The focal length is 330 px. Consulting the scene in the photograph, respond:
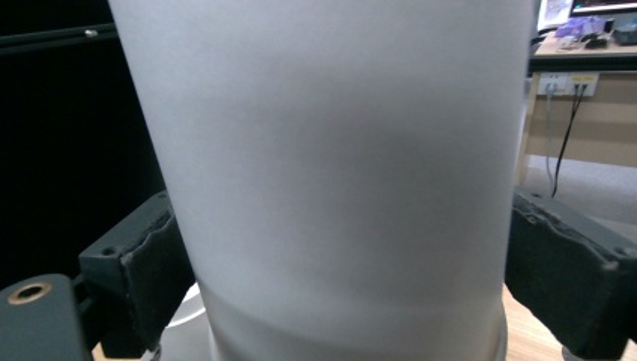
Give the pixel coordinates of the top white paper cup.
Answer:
(331, 172)

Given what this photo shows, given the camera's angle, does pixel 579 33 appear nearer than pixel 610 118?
No

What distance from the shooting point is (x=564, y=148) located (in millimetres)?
1284

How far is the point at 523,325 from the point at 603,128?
1.210 m

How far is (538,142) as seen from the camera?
1344mm

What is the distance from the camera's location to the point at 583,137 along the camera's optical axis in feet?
4.096

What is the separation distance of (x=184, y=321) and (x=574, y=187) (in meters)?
2.083

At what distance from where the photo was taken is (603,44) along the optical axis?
116.6 cm

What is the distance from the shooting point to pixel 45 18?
812 mm

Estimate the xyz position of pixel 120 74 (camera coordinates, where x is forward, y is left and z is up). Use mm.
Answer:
(976, 592, 318)

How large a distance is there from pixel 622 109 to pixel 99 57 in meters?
1.722

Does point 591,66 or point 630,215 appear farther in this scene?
point 630,215

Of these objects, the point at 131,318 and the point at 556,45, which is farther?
the point at 556,45

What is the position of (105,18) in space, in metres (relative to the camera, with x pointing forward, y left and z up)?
(0.915, 0.598, 0.456)

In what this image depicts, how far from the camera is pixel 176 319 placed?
0.535 ft

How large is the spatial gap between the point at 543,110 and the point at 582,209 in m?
0.607

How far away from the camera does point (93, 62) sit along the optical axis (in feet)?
2.993

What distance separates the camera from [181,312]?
16.4cm
